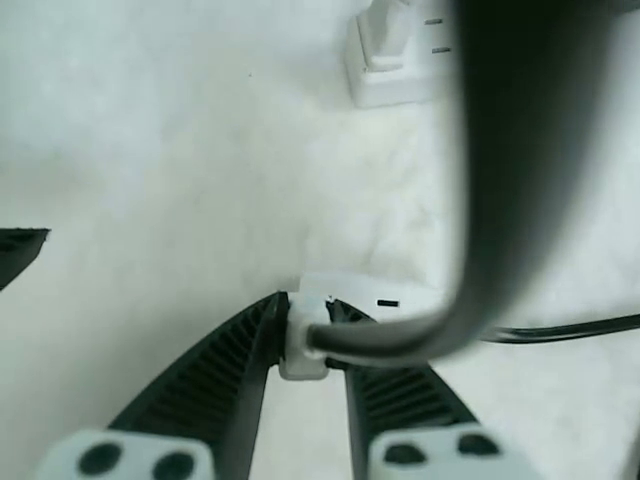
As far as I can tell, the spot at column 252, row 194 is 19.5 cm from the camera.
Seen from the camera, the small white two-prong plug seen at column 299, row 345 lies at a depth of 12.9 cm.
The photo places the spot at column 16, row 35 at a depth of 20.1 cm.
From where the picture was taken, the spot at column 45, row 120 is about 19.6 cm away.
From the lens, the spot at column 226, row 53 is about 20.2 cm away.
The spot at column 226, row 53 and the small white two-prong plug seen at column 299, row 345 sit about 14.0 cm from each other.
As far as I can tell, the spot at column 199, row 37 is 20.3 cm from the camera.
